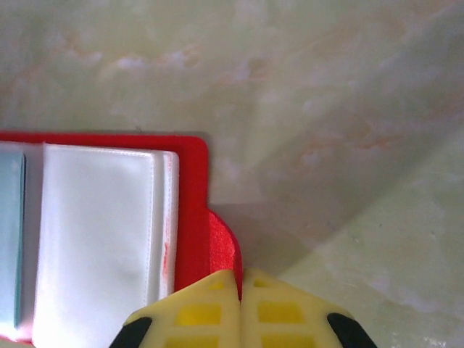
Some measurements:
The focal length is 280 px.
**Question:** What is the depth gap between the gripper fingertips and the teal credit card seen at (11, 161), along the approach direction only?
**Answer:** About 5.4 cm.

**Question:** Checking: how far is the card holder seen at (106, 257) from my camera right now?
**Answer:** I'd say 12.1 cm.

**Question:** what in-plane offset gets the end effector aligned with the teal credit card seen at (11, 161) in the wrist cam view
**Answer:** Roughly 10.8 cm left and 2.2 cm up.

**Question:** Is the card holder seen at (106, 257) to the gripper's left or to its right?
**Answer:** For the card holder seen at (106, 257), it's left.

